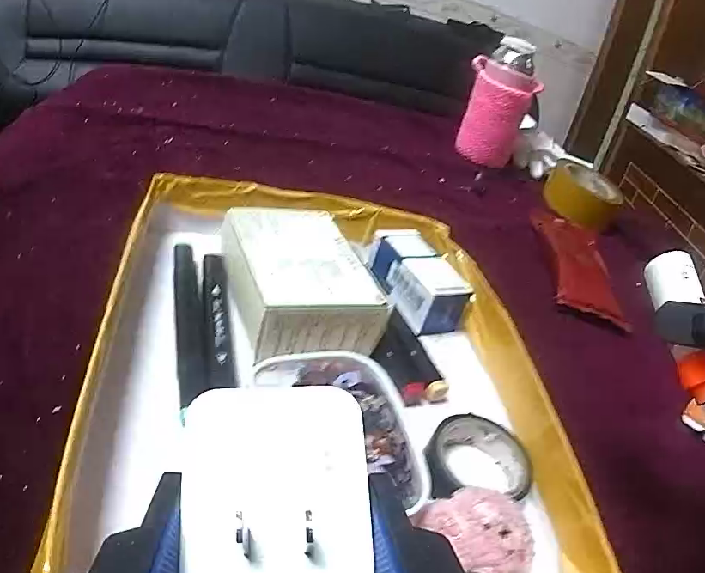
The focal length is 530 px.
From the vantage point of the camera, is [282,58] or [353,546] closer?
[353,546]

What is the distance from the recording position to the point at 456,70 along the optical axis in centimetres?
167.4

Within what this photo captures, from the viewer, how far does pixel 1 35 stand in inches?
48.99

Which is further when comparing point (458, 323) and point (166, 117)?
point (166, 117)

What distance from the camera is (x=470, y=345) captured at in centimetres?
35.4

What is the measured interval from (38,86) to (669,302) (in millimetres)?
1654

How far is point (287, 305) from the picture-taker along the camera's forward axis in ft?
0.88

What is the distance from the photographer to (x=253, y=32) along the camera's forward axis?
145.7 centimetres

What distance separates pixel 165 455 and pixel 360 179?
39.6 centimetres

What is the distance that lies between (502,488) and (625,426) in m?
0.15

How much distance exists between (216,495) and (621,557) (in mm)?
263

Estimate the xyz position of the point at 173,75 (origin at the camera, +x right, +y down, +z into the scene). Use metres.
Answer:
(-0.259, -0.327, 0.723)

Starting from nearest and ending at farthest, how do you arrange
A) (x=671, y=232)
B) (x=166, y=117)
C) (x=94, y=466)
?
(x=94, y=466)
(x=166, y=117)
(x=671, y=232)

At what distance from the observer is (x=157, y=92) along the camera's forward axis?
639mm

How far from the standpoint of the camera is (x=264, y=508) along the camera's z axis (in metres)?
0.10

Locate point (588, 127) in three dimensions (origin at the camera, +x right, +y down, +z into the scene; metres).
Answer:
(0.893, -0.607, 1.783)

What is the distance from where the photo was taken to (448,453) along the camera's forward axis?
0.27m

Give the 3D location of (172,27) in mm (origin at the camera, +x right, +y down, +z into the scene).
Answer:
(-507, -793, 1387)

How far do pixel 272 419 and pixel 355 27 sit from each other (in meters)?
1.68

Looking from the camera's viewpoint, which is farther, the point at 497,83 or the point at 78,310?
the point at 497,83

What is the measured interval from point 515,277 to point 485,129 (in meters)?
0.31

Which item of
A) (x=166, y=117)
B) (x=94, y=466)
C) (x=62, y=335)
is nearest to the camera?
(x=94, y=466)

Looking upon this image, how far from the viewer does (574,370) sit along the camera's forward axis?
382 millimetres
